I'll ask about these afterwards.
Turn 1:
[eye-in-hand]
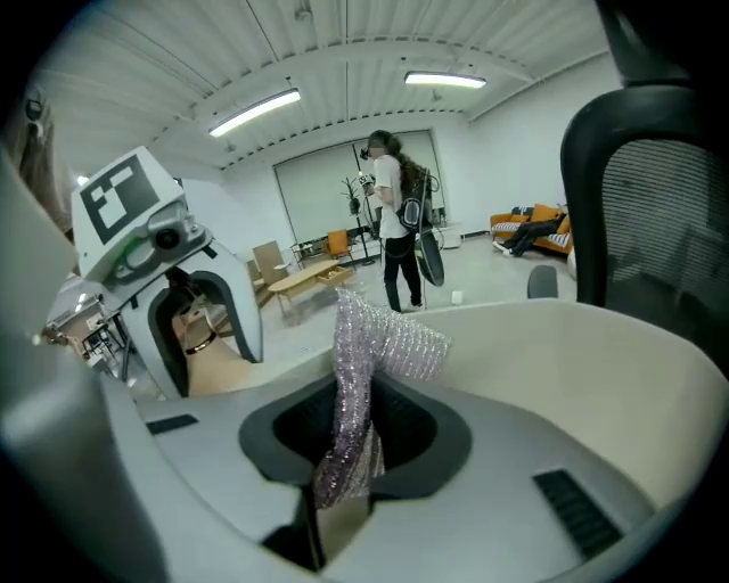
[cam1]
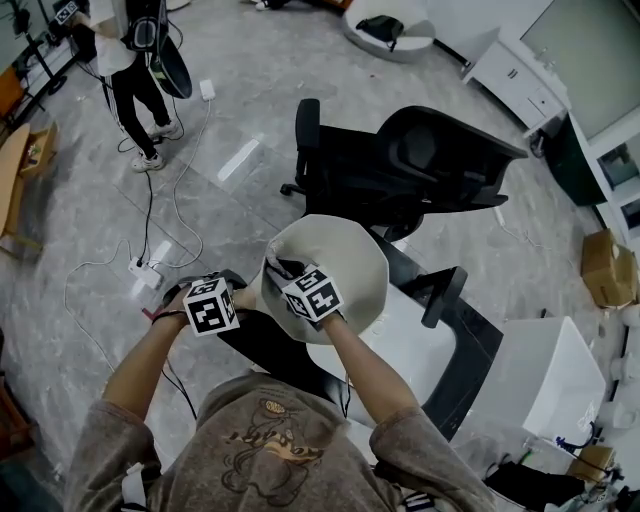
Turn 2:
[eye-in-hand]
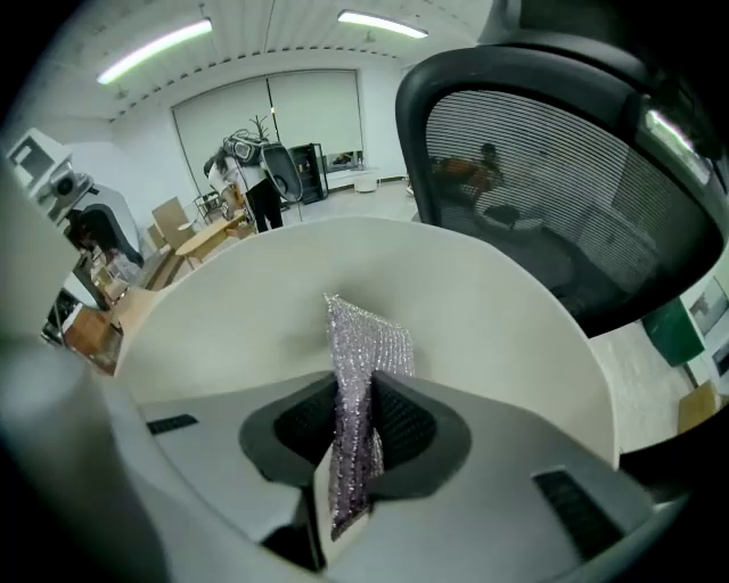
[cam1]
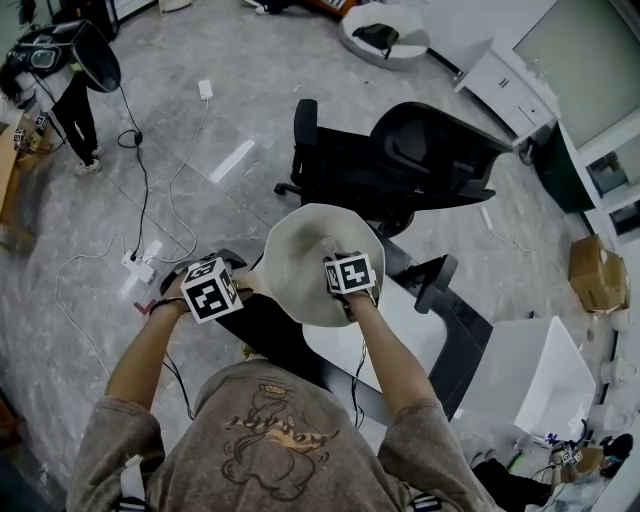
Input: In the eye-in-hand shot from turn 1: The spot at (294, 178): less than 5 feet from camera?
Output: no
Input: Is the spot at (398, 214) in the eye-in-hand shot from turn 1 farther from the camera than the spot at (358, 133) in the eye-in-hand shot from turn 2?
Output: no
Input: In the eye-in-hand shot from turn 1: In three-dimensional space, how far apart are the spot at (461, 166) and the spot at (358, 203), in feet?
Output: 7.9
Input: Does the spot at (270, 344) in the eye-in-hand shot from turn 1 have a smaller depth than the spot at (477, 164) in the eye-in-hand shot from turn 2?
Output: no
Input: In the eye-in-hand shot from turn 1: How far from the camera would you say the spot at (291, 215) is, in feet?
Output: 11.1
